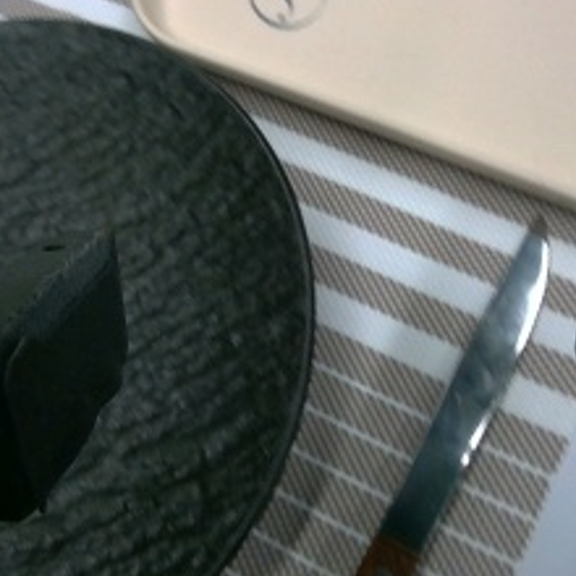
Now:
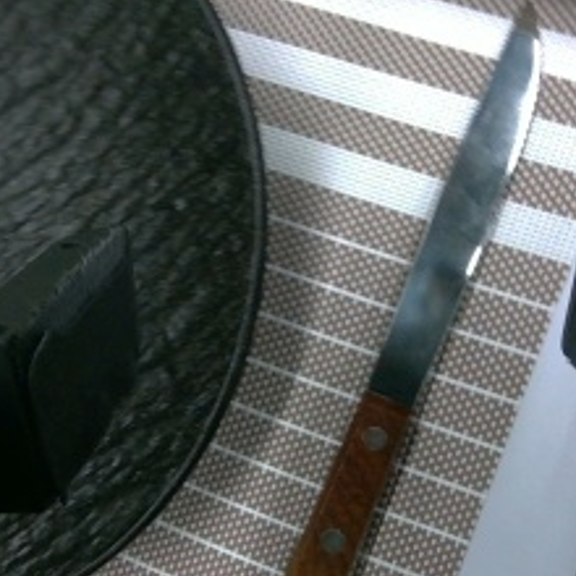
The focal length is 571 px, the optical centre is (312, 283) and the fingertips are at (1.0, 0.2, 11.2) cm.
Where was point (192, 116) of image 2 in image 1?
[258, 268]
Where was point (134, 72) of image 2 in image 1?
[214, 225]
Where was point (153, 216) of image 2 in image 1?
[209, 345]
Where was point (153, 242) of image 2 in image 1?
[205, 368]
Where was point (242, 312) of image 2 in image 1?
[279, 443]
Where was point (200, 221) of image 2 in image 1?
[251, 356]
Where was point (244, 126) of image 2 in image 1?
[303, 282]
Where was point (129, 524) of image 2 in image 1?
out of view
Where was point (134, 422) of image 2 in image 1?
[160, 533]
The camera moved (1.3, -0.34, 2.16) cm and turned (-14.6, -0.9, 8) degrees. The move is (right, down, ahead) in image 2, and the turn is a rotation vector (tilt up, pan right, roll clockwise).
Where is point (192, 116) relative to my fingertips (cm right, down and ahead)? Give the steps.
Match in image 1: (258, 268)
Lens distortion: small
Corrected for the turn = (258, 268) rotated by (14.6, 0.9, -8) degrees = (253, 126)
Disparity in x = 253 − 192 = 61 px
Pixels from centre = 253 − 312 = -59 px
Depth = (focal length × move right − pixels from centre × move ahead) / disparity = (571 × 1.3 − (-59) × 2.16) / 61 = (742.3 − (-127.44)) / 61 = 869.74 / 61 = 14.3 cm
Right of the camera = (x − centre x) × depth / focal length = (192 − 312) × 14.3 / 571 = -3.0 cm
Down from the camera = (y − centre y) × depth / focal length = (116 − 283) × 14.3 / 571 = -4.2 cm
Offset = (right, down, depth) − fingertips = (-3.0, -4.2, 14.3) − (1.0, 0.2, 11.2) = (-4.0, -4.4, 3.1) cm
Between the fingers? no
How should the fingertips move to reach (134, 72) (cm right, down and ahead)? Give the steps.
Match in image 1: (214, 225)
Lens distortion: small
Corrected for the turn = (214, 225) rotated by (14.6, 0.9, -8) degrees = (200, 86)
Disparity in x = 200 − 134 = 66 px
Pixels from centre = 200 − 312 = -112 px
Depth = (focal length × move right − pixels from centre × move ahead) / disparity = (571 × 1.3 − (-112) × 2.16) / 66 = (742.3 − (-241.92)) / 66 = 984.22 / 66 = 14.9 cm
Right of the camera = (x − centre x) × depth / focal length = (134 − 312) × 14.9 / 571 = -4.6 cm
Down from the camera = (y − centre y) × depth / focal length = (72 − 283) × 14.9 / 571 = -5.5 cm
Offset = (right, down, depth) − fingertips = (-4.6, -5.5, 14.9) − (1.0, 0.2, 11.2) = (-5.6, -5.7, 3.7) cm
Between the fingers? no
